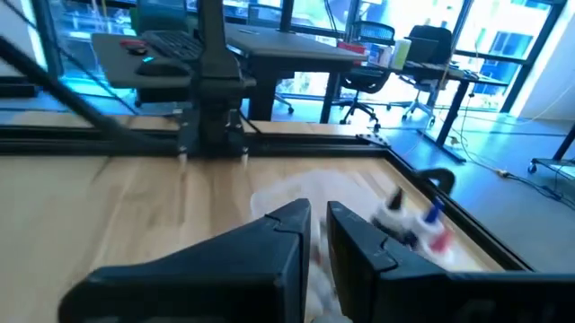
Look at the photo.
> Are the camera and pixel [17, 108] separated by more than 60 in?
Yes.
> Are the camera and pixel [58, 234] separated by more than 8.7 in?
Yes.
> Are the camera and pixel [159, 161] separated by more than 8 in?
Yes.
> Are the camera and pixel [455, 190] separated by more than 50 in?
Yes.
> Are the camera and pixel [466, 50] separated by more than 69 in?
Yes.
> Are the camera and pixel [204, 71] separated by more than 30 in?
No.
